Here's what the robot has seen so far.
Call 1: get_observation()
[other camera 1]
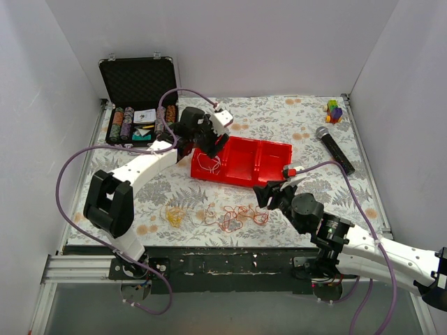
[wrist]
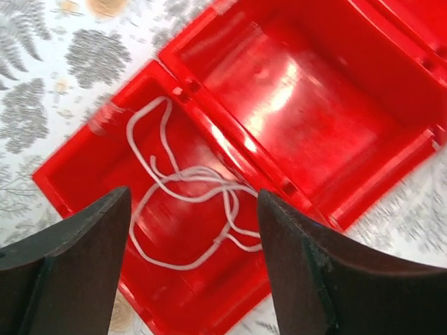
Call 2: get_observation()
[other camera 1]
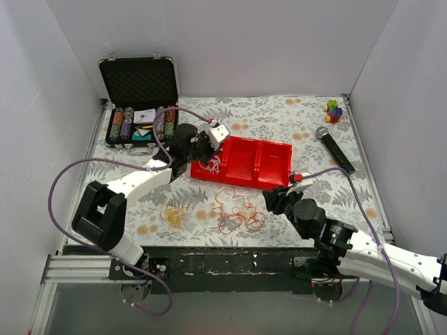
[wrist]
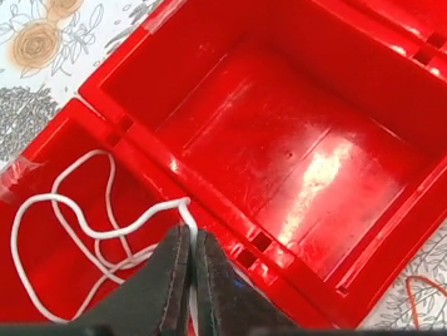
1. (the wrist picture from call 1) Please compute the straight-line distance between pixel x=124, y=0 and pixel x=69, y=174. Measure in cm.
The distance is about 17.8cm.
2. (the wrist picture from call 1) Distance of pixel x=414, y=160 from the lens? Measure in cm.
Close to 24.4cm.
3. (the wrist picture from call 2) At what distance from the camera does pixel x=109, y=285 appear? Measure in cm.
Maybe 29.6cm.
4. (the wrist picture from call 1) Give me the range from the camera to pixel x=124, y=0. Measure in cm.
It's 30.1cm away.
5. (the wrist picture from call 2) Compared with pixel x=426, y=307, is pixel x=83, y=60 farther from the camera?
yes
